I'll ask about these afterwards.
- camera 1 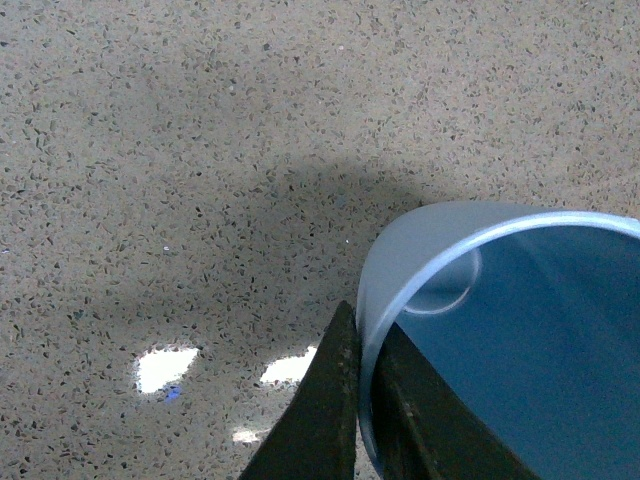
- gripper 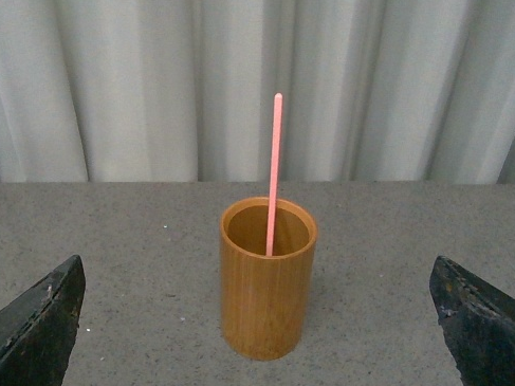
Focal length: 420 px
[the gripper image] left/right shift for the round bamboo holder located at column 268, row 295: Right 3.4 cm.
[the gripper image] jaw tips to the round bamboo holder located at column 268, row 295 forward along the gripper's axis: 16.9 cm.
